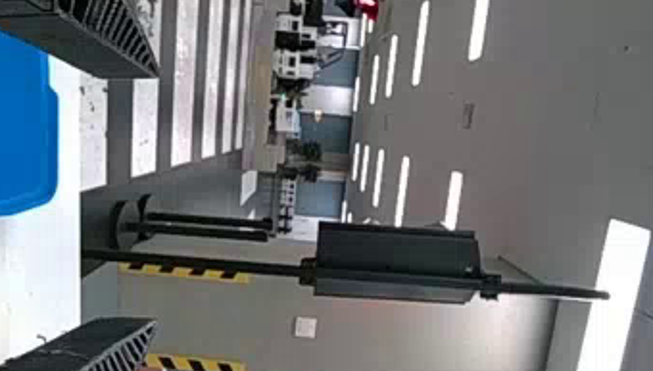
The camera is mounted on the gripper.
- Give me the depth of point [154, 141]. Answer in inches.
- 107.3 inches
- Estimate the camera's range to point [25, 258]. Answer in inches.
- 19.2 inches
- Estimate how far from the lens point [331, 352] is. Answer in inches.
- 95.6 inches
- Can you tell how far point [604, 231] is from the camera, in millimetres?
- 2165 millimetres
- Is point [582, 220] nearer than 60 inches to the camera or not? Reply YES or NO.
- NO
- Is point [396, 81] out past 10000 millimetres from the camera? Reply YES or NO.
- NO
